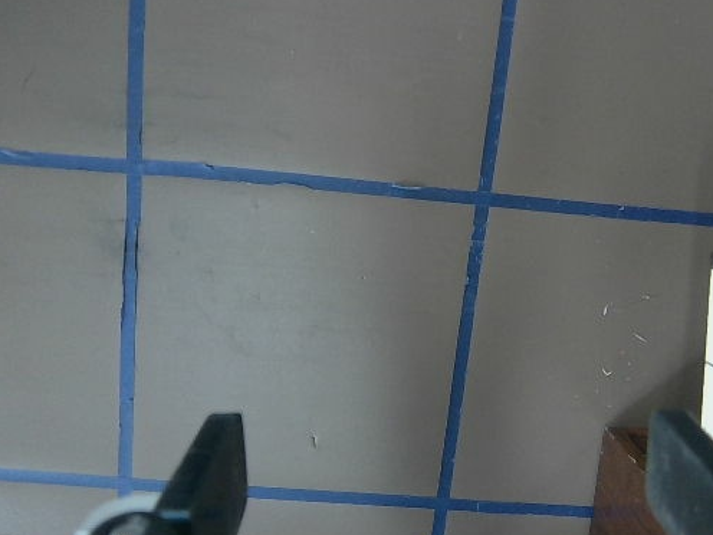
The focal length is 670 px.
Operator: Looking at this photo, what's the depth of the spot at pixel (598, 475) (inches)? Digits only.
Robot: 19.8
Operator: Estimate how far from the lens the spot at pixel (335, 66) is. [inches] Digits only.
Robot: 17.5
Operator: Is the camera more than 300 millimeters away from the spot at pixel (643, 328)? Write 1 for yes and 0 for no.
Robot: 1
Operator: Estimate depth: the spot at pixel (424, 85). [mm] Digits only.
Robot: 446
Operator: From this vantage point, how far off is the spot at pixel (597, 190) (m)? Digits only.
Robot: 0.461
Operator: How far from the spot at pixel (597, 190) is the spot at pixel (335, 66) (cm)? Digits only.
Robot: 19.9
